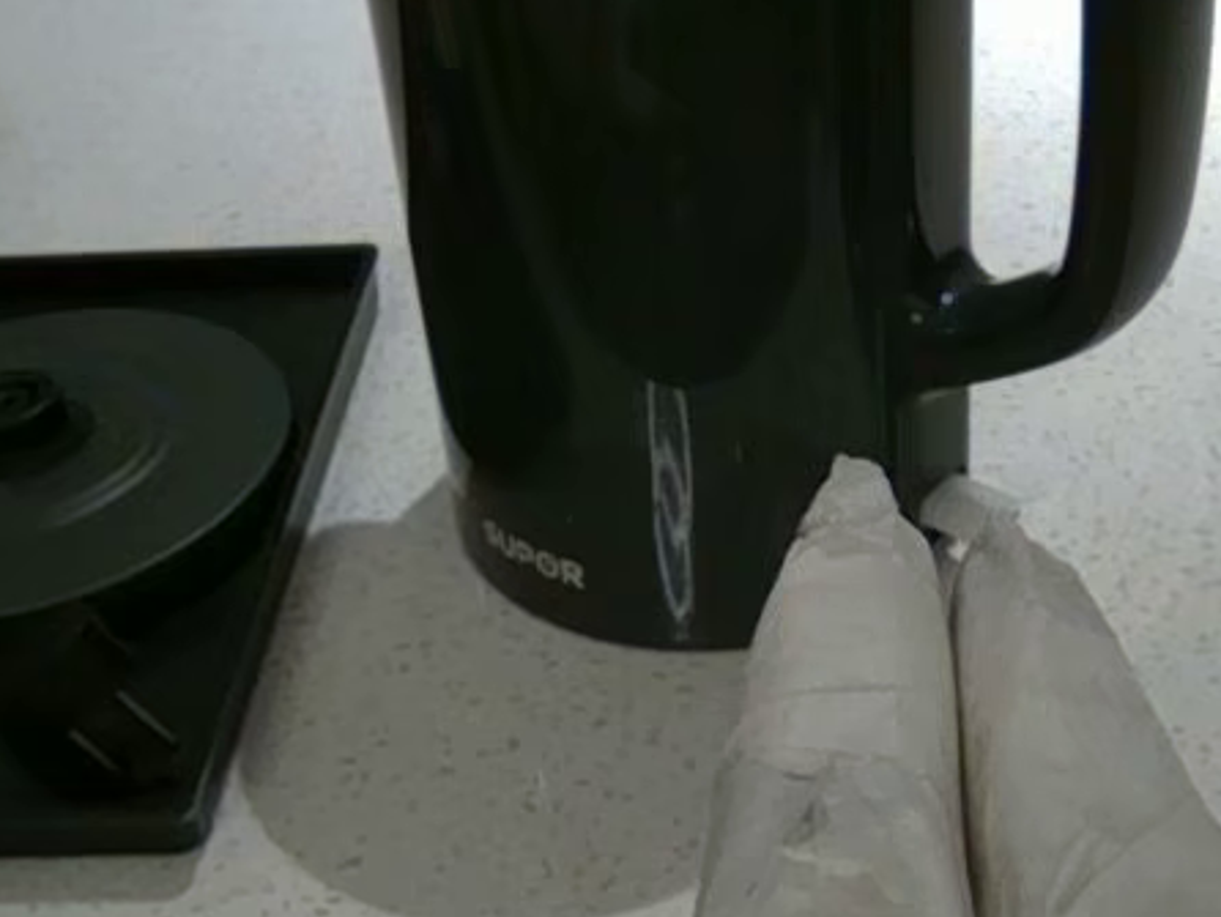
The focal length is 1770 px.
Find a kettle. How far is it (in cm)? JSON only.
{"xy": [672, 132], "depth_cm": 34.1}
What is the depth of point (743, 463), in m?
0.392
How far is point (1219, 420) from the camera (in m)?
0.492
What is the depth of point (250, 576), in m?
0.448
